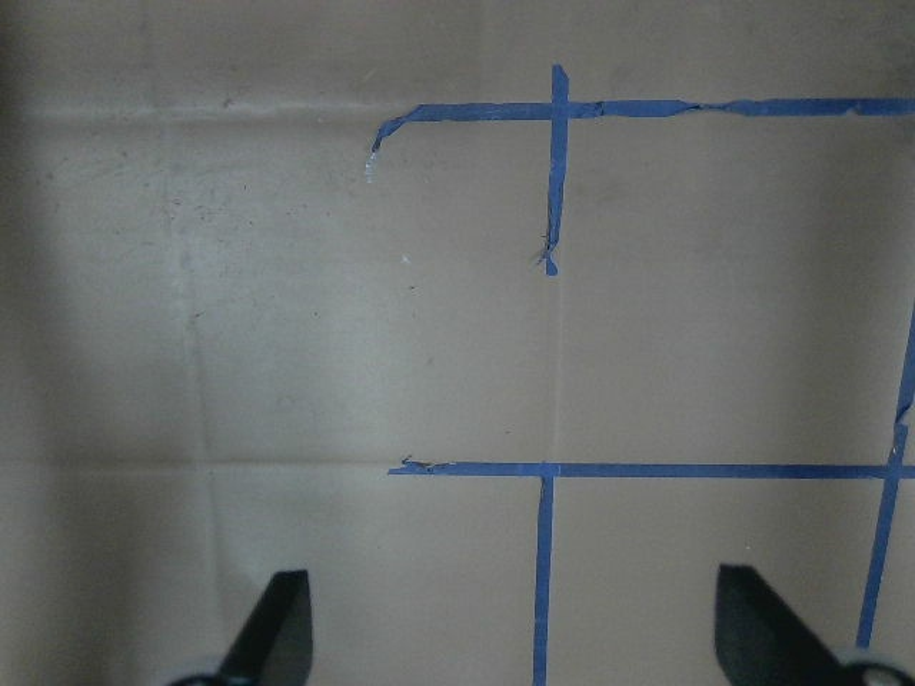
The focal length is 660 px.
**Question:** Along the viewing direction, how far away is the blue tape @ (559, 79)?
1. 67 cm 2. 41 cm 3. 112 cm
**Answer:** 2

